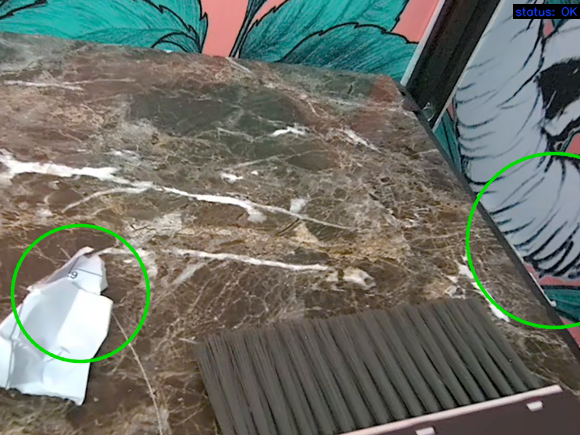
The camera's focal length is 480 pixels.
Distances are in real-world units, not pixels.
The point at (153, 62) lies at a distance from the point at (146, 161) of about 11.3 centimeters.
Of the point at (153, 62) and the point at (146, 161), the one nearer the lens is the point at (146, 161).
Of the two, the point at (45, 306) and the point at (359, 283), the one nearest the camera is the point at (45, 306).
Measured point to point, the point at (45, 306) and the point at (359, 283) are 15.3 centimeters apart.
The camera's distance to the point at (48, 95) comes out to 30.2 centimeters.
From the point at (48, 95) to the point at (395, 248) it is 22.9 centimeters.
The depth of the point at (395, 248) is 28.4 centimeters.
